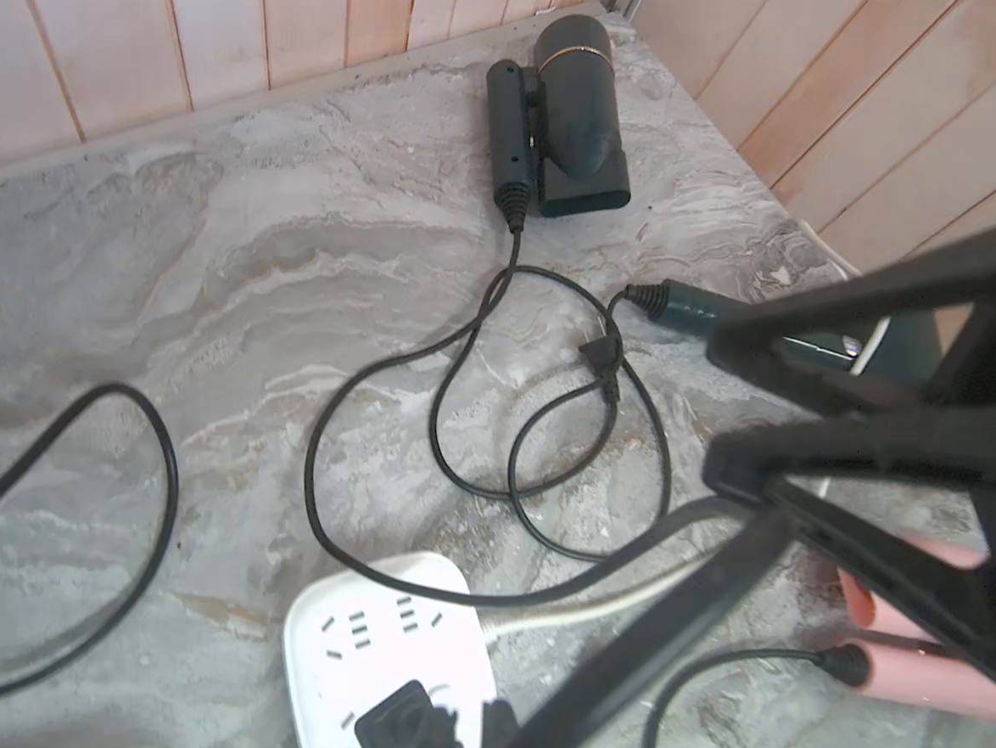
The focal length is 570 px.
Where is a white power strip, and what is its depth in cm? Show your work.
Pixel: (373, 638)
Endpoints: (292, 703), (488, 657)
Size in the image = √((488 − 292)² + (703 − 657)²) = 201 px
Actual size ≈ 9.5 cm
Distance from the camera = focal length × actual size ÷ size in the image = 570 × 9.5 ÷ 201 = 26.9 cm
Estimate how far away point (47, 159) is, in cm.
35.8
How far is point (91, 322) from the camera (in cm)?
32.8
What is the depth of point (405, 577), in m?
0.296
